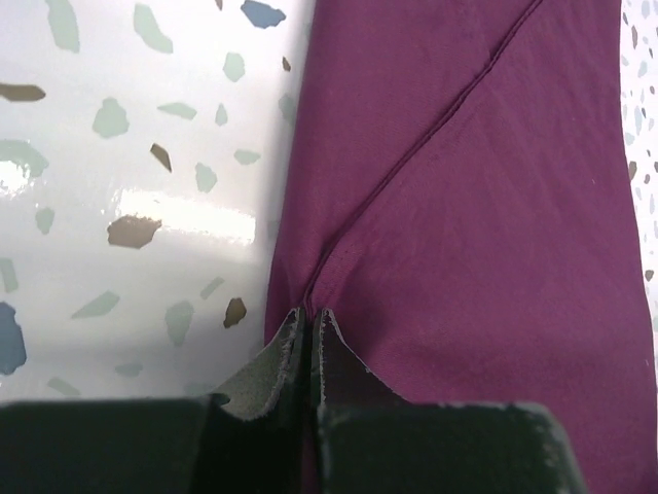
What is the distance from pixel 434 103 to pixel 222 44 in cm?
11.3

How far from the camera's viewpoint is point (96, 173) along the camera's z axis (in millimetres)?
136

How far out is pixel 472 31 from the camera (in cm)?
23.0

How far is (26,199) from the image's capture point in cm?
12.5

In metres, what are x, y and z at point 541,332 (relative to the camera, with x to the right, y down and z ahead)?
(0.126, 0.051, 0.244)

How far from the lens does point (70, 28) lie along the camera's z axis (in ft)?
0.434

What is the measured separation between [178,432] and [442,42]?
23.6 centimetres

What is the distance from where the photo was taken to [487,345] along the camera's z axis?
0.720 ft

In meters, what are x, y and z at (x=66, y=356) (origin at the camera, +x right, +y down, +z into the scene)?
(-0.089, 0.035, 0.130)

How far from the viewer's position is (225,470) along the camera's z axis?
0.039 metres

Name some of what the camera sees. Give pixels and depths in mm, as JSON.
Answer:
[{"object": "cloth", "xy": [484, 207], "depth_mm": 229}]

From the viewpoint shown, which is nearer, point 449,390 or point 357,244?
point 357,244

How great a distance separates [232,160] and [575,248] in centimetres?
23.8

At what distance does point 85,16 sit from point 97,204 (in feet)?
0.209

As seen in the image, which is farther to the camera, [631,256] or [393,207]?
[631,256]

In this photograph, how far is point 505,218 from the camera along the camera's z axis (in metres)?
0.237

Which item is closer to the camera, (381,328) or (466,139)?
(381,328)

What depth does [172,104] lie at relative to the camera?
0.149m
